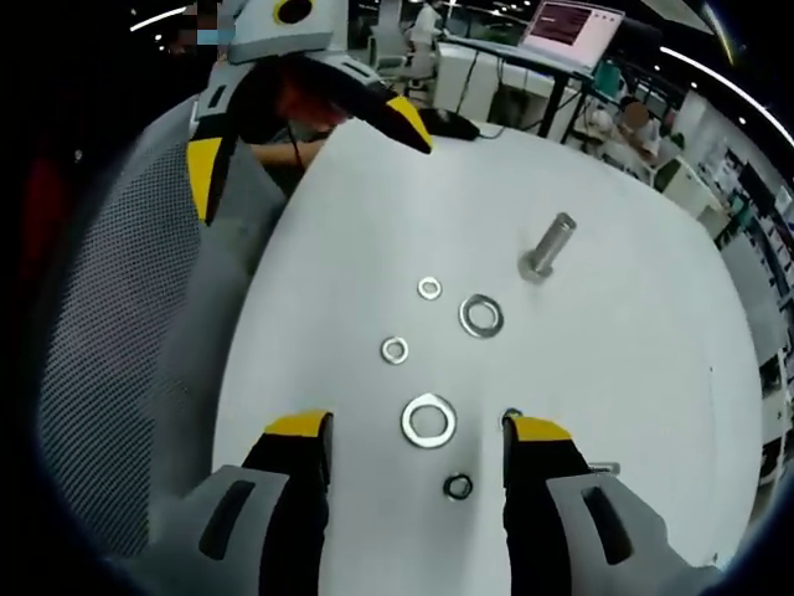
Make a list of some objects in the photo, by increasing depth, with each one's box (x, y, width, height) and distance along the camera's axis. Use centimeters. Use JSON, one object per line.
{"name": "silver metal washer", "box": [443, 473, 30, 29], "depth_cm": 13.4}
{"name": "silver metal washer", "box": [401, 392, 56, 56], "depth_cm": 16.2}
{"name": "silver metal washer", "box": [381, 336, 27, 29], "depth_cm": 17.6}
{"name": "silver metal washer", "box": [459, 294, 45, 45], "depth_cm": 19.0}
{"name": "silver metal bolt", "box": [519, 212, 58, 69], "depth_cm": 20.3}
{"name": "silver metal washer", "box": [417, 277, 25, 23], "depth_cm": 20.5}

